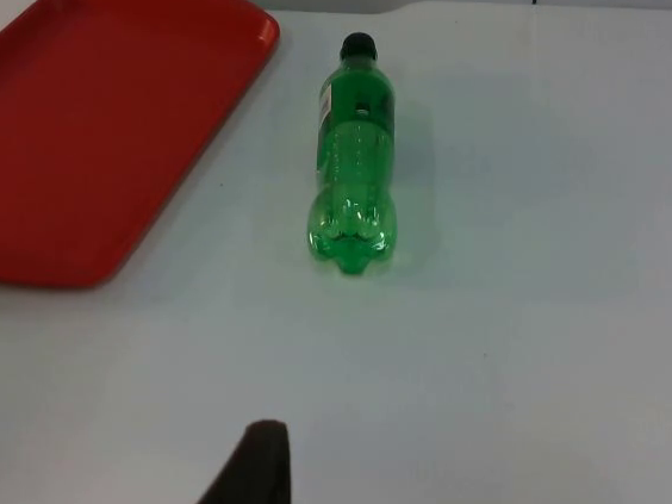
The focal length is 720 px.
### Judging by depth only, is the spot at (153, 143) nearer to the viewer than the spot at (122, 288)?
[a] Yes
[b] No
b

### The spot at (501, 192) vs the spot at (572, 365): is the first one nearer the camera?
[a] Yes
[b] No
b

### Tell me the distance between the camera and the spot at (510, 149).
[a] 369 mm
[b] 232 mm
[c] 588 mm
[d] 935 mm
c

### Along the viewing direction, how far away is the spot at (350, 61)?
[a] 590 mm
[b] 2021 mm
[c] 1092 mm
a

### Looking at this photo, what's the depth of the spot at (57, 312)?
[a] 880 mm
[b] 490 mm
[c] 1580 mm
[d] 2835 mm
b

